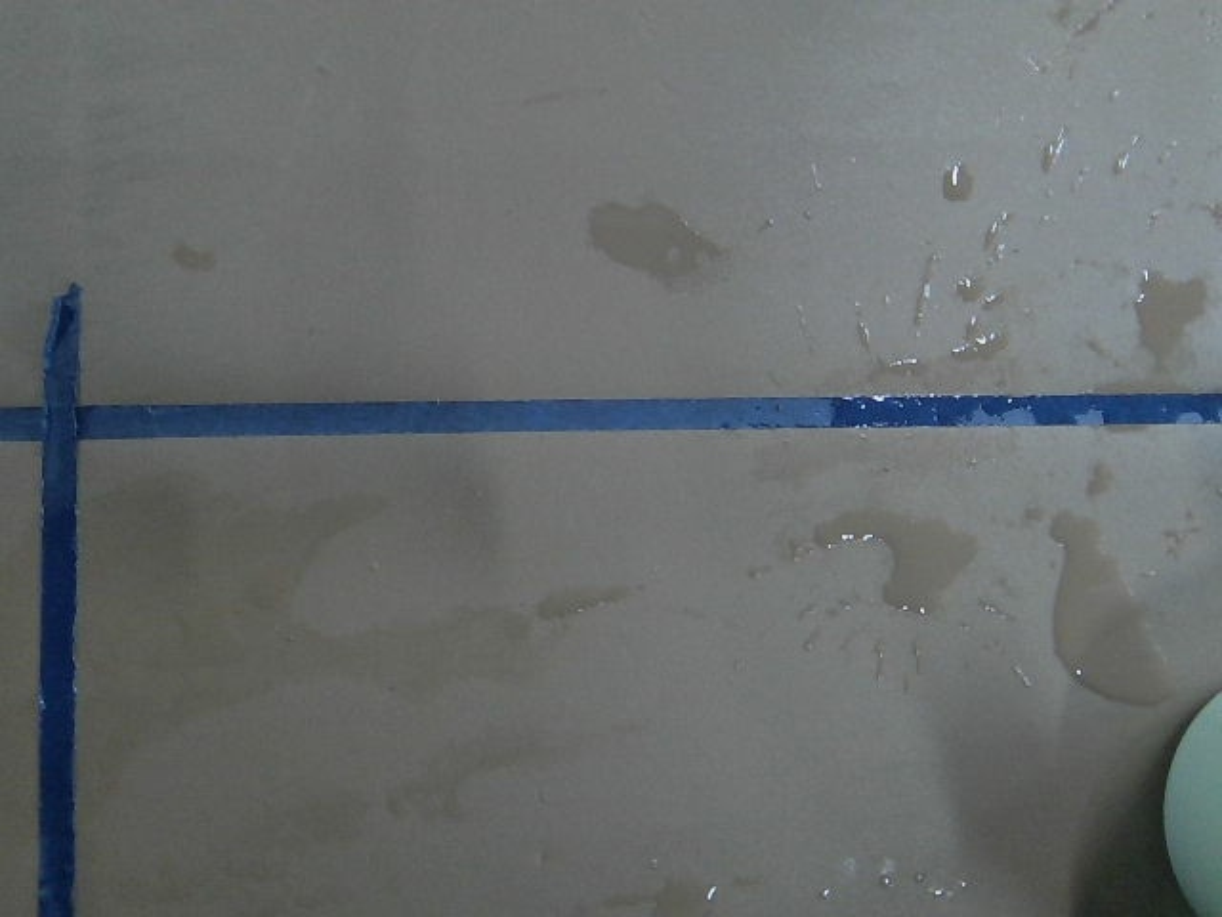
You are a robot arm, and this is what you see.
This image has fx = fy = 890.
A ruler laid along the puddle at (1104, 644) would read about 7 centimetres.
The puddle at (1104, 644) is approximately 3 centimetres in width.
